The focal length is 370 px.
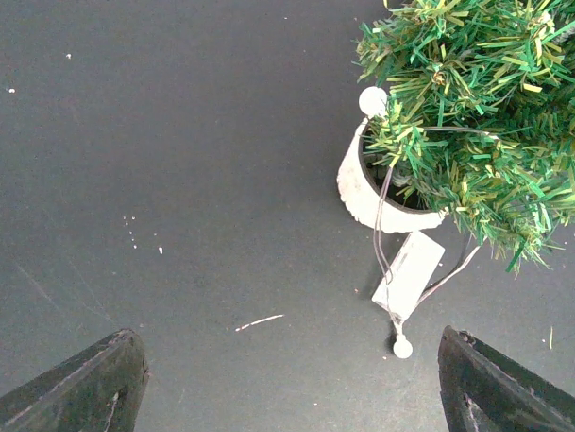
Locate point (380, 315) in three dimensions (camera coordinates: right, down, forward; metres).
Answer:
(0.085, 0.090, 0.333)

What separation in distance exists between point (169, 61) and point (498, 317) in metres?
0.410

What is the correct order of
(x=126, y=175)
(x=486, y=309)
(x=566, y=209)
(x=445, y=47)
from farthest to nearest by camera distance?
(x=486, y=309), (x=126, y=175), (x=566, y=209), (x=445, y=47)

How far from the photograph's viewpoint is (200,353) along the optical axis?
0.294 m

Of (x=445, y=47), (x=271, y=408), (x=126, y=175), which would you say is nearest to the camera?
(x=445, y=47)

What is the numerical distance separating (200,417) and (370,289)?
177mm

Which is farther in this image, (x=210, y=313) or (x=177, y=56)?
(x=177, y=56)

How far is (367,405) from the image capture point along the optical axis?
1.010 ft

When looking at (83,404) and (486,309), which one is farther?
(486,309)

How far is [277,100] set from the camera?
380 mm

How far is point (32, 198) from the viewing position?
0.303 metres

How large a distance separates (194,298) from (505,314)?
11.77 inches

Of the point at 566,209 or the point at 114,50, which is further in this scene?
the point at 114,50

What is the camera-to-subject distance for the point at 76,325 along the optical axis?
28.2cm

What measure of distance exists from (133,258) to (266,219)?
117 millimetres

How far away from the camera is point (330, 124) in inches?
15.13

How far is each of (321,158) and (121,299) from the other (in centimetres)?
22.0

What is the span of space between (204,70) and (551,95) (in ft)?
0.997

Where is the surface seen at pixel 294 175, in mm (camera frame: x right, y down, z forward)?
(6, -39, 358)

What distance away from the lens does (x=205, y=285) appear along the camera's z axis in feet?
1.018

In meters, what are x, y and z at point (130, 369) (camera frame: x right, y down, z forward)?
(-0.037, 0.036, 0.087)

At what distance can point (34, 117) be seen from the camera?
32.4 cm

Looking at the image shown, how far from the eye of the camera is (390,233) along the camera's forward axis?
0.359 m
